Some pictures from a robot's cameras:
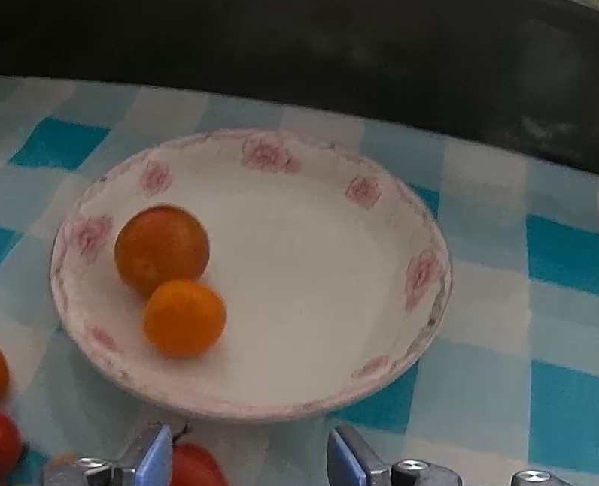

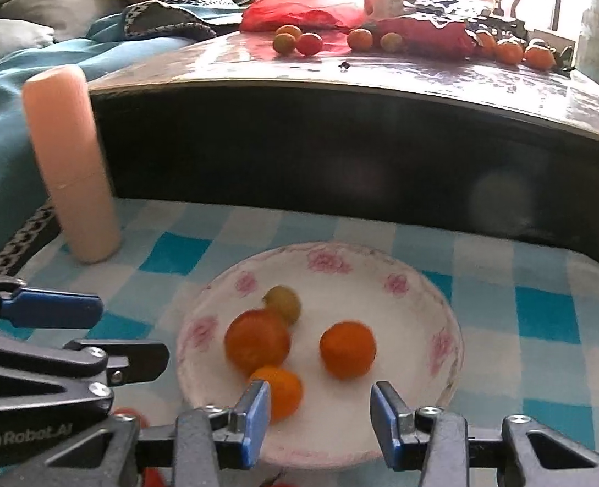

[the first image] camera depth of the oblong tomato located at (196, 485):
0.174 meters
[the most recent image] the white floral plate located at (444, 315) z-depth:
0.250 meters
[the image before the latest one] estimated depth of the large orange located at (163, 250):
0.228 meters
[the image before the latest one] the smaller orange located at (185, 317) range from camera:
0.213 meters
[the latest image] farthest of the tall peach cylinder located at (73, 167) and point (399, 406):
the tall peach cylinder located at (73, 167)
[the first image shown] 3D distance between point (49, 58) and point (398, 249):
0.306 meters
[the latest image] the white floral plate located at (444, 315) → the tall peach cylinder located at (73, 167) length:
0.307 meters
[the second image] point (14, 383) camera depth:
0.094 meters
